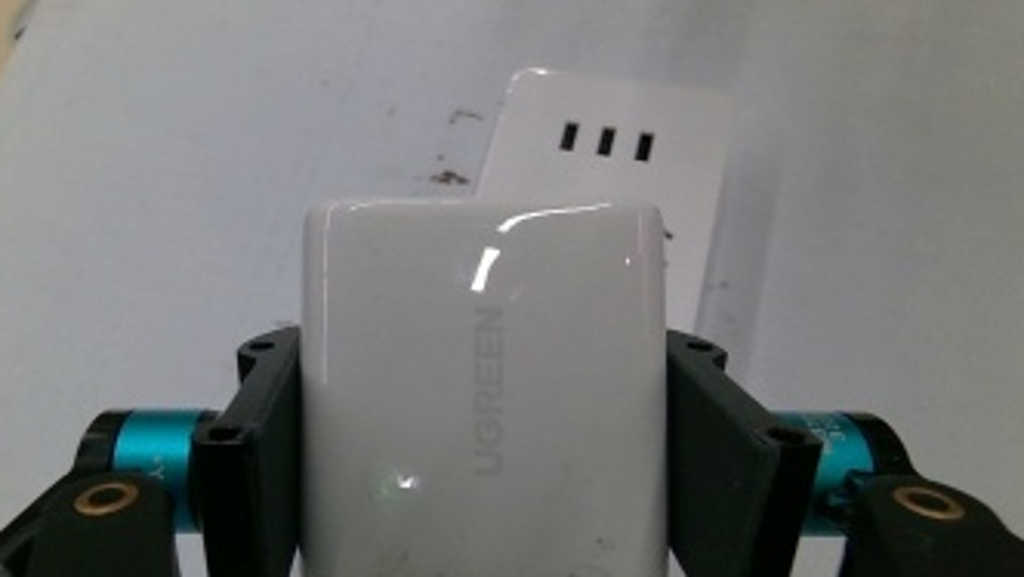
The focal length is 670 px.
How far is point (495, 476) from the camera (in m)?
0.077
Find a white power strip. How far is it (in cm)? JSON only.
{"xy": [596, 137], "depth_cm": 25.9}
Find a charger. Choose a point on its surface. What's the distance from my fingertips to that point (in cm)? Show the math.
Where the fingertips would meet: pixel (470, 415), depth ≈ 11.4 cm
Charger: pixel (482, 371), depth ≈ 7.7 cm
Ahead = object depth - fingertip depth = 7.7 - 11.4 = -3.7 cm
Right of the fingertips ≈ -0.2 cm
Down from the fingertips ≈ -0.7 cm
Distance = sqrt(ahead^2 + right^2 + down^2) = sqrt((-3.7)^2 + (-0.2)^2 + (-0.7)^2) = 3.8 cm
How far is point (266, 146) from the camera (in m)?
0.323
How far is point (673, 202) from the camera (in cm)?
24.5
